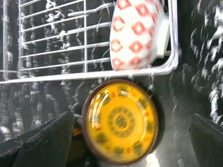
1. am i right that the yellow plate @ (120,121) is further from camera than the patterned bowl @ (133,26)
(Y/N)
Y.
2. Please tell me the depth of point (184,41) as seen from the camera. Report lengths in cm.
31.9 cm.
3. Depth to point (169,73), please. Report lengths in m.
0.329 m.
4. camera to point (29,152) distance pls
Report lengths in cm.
9.1 cm.
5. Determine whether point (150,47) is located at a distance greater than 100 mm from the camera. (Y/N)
Y.
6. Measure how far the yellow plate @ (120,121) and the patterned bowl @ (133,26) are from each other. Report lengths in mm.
193 mm.
